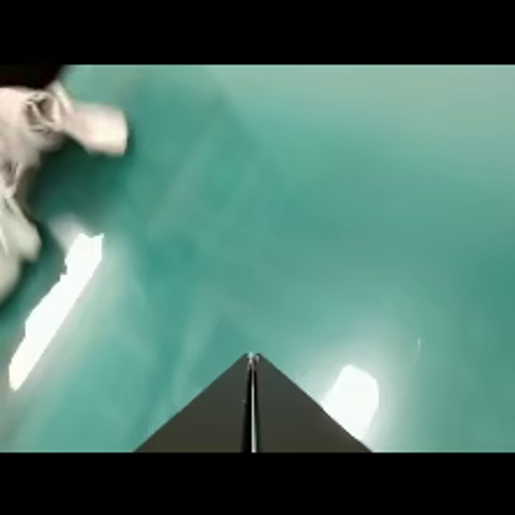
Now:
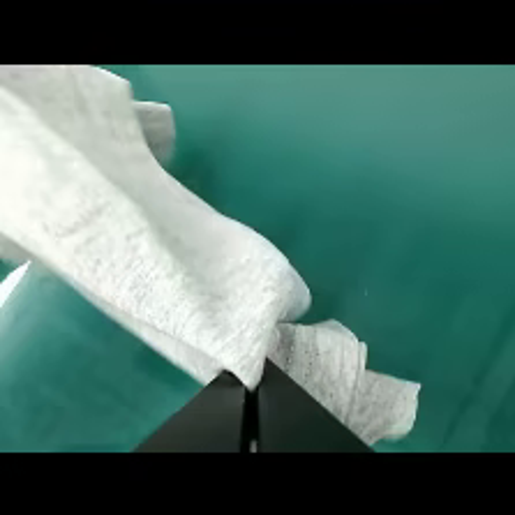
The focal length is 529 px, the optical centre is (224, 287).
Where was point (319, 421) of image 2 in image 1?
on the gripper
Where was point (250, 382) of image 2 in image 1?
moved
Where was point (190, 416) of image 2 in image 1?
on the gripper
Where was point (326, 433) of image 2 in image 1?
on the gripper
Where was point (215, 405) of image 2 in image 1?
on the gripper
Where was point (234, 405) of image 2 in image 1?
on the gripper
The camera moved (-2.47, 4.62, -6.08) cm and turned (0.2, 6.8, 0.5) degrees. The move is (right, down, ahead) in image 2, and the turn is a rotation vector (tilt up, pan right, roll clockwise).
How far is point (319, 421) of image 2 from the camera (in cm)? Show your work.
Match in image 1: it moves with the camera, so can't triangulate
Estimated depth ≈ 11.6 cm
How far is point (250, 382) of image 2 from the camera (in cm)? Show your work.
Match in image 1: it moved, so can't triangulate
Estimated depth ≈ 14.4 cm
